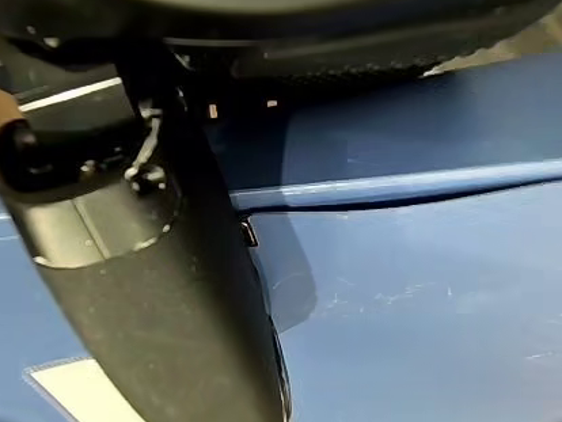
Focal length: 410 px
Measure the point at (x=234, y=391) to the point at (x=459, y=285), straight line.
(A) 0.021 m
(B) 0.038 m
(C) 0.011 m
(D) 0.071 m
(D)

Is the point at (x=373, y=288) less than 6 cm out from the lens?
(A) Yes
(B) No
(B)

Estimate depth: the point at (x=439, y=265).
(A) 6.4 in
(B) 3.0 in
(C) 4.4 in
(C)

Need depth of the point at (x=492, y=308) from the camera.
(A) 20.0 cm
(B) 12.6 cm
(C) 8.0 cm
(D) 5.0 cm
(B)

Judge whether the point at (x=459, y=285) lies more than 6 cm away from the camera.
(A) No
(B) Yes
(B)

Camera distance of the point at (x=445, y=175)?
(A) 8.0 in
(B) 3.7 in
(B)

